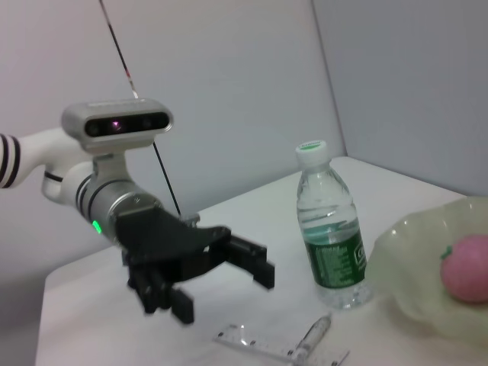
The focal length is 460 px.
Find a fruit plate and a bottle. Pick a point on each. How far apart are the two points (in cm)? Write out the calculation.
Fruit plate: pixel (404, 264), depth ≈ 48.7 cm
Bottle: pixel (325, 209), depth ≈ 45.5 cm
Difference across the image ≈ 10.6 cm
Depth difference = 48.7 − 45.5 = 3.2 cm
Total distance = √(difference across the image² + depth difference²) = √(10.6² + 3.2²) = 11.1 cm
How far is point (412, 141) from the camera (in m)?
0.72
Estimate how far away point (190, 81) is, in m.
0.83
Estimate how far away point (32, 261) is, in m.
0.81
